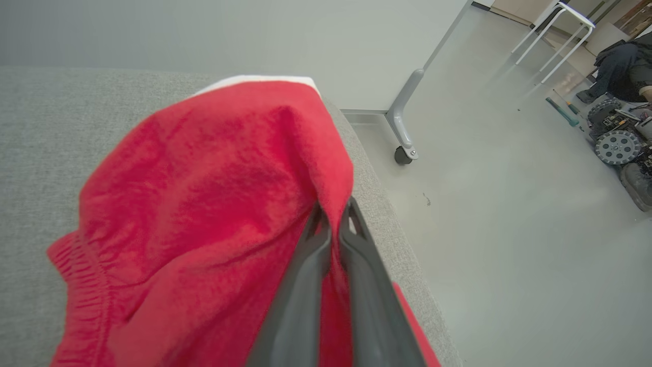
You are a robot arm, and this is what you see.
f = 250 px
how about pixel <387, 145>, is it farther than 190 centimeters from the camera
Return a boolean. False
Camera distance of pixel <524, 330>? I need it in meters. 0.647 meters
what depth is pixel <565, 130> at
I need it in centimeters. 161.6 centimeters
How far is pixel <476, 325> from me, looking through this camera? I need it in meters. 0.609 meters
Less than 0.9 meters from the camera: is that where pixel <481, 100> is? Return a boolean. False
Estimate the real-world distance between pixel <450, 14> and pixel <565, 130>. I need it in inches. 63.9 inches
